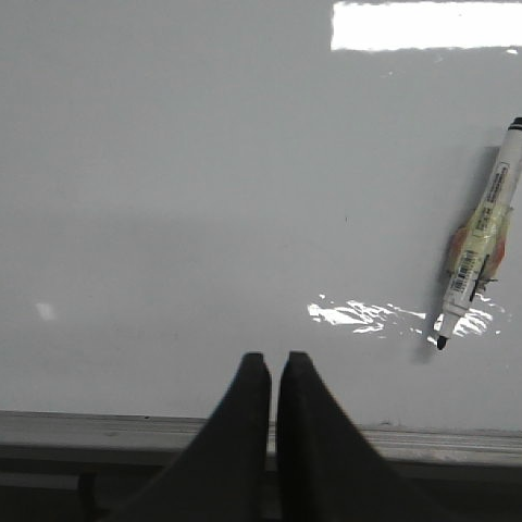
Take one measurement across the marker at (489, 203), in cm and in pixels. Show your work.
Physical size ≈ 11.5 cm
Edge pixels: (458, 321), (511, 124)
Size in the image = √((511 − 458)² + (321 − 124)²) = 204 px
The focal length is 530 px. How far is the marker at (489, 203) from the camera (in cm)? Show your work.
Depth = focal length × physical size ÷ size in the image = 530 × 11.5 ÷ 204 = 29.9 cm
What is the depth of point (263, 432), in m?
0.081
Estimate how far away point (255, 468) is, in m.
0.073
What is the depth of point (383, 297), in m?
0.320
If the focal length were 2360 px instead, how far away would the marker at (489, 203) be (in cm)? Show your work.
Depth = focal length × physical size ÷ size in the image = 2360 × 11.5 ÷ 204 = 133.0 cm
